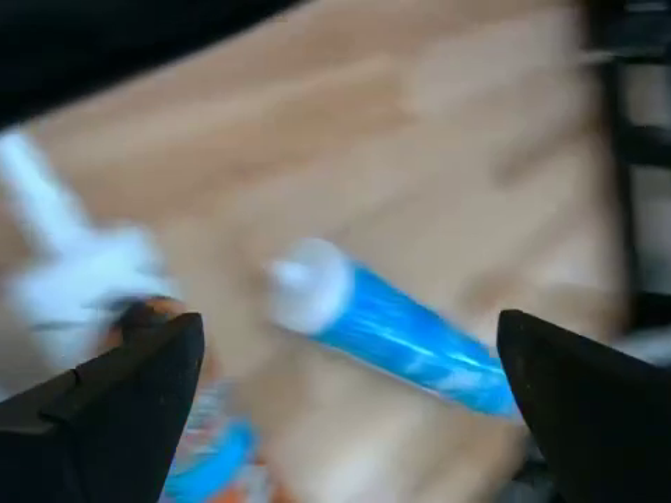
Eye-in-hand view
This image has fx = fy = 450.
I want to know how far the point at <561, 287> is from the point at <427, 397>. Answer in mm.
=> Roughly 254 millimetres in a straight line.
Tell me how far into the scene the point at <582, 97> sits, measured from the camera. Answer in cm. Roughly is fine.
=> The point at <582, 97> sits about 53 centimetres away.
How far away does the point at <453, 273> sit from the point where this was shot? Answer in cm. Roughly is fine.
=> It's roughly 38 centimetres from the lens.
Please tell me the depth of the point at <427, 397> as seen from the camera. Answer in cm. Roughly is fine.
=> About 36 centimetres.
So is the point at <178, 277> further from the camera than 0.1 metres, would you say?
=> yes
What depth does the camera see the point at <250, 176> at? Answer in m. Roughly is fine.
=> 0.24 metres or so.
